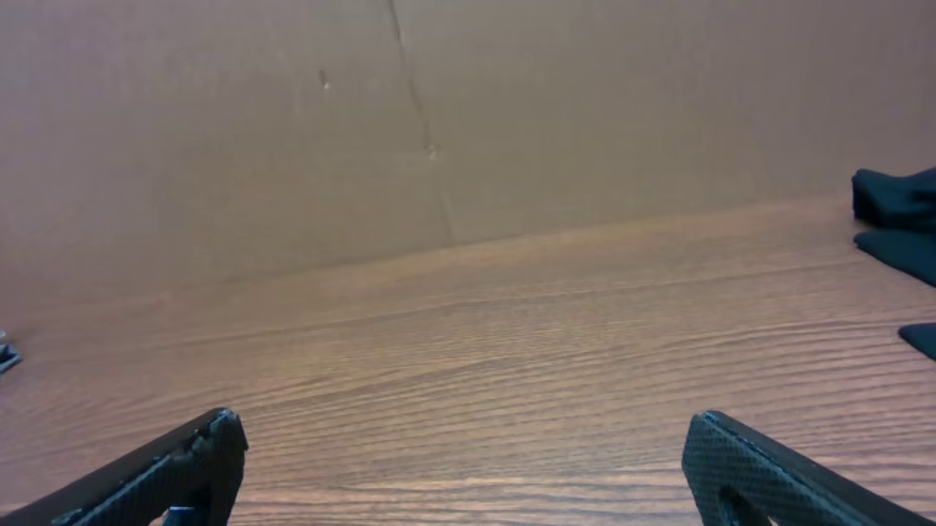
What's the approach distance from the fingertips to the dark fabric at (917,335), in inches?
Around 8.3 inches to go.
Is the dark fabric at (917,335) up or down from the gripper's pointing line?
Shift down.
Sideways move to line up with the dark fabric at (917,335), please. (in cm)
Should be 32.0 centimeters right.
